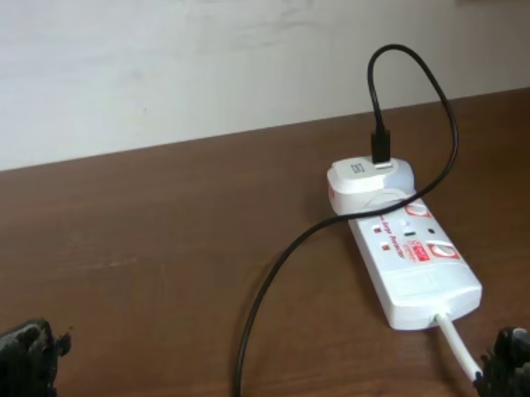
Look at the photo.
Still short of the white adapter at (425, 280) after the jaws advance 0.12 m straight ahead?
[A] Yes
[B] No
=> [A]
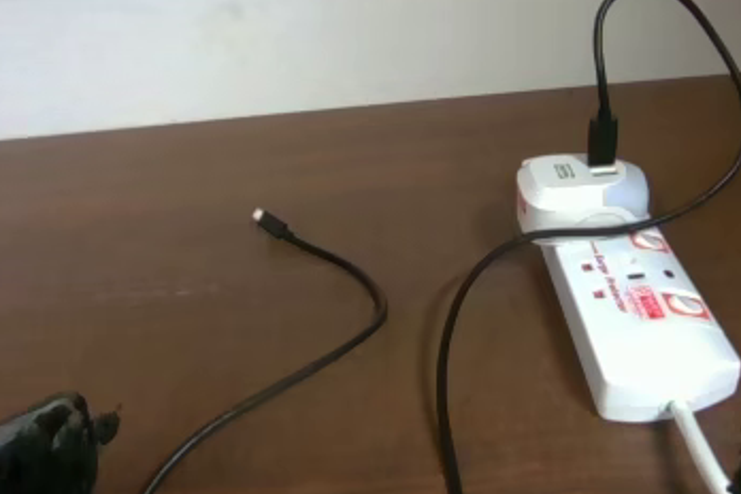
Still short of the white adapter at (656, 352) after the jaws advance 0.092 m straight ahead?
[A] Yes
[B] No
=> [A]
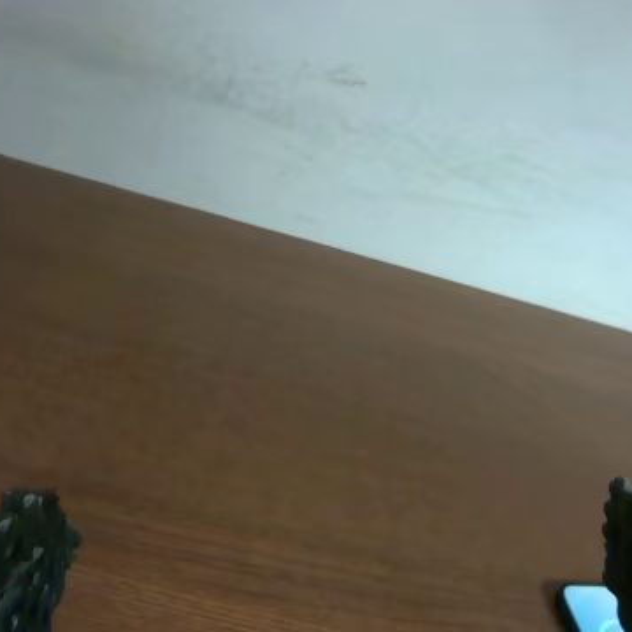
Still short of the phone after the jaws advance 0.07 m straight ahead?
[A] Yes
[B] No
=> [A]
